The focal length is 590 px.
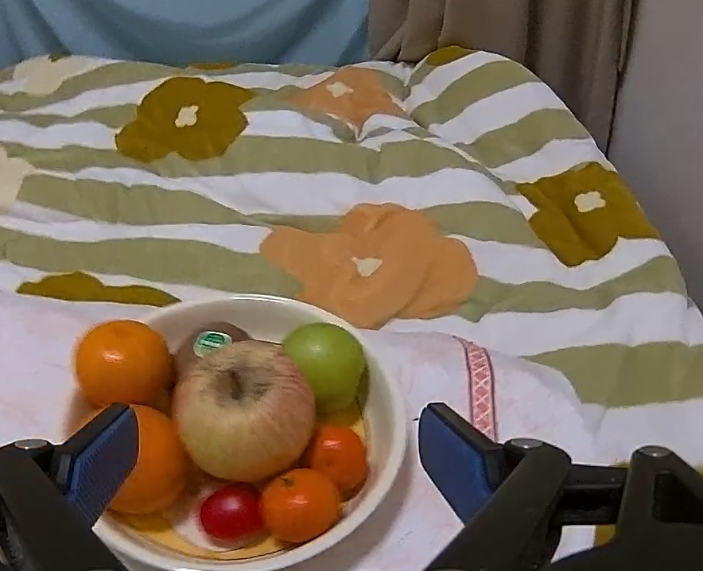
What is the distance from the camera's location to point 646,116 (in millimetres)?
1202

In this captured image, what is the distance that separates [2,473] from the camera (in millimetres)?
78

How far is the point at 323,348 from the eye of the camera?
33.9 centimetres

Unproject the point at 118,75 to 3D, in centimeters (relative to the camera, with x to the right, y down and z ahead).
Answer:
(-47.5, -43.9, 111.5)

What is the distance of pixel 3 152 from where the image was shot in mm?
952

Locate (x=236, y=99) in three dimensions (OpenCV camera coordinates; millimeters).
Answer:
(-198, -331, 1004)

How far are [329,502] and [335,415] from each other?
8.3 cm

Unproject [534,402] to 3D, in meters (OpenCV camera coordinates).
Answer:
(0.121, 0.076, 0.372)

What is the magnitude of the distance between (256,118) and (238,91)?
0.395 ft

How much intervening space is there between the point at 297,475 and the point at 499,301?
489mm

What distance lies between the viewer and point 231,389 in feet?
0.929

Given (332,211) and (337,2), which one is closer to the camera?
(332,211)

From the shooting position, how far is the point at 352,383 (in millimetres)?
340

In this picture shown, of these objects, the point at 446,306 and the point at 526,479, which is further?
the point at 446,306

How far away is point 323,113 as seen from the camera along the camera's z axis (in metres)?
0.997

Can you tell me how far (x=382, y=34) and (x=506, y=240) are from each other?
750 mm

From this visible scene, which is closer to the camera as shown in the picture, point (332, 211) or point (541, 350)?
point (541, 350)

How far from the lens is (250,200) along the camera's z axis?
86.1 centimetres

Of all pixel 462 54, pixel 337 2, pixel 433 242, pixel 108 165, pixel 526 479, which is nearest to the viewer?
pixel 526 479

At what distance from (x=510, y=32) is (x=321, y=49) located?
0.519 meters

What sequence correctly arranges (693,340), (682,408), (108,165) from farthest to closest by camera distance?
(108,165) → (693,340) → (682,408)

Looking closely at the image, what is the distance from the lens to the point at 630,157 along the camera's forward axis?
1.295 m

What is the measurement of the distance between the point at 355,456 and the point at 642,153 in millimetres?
1209
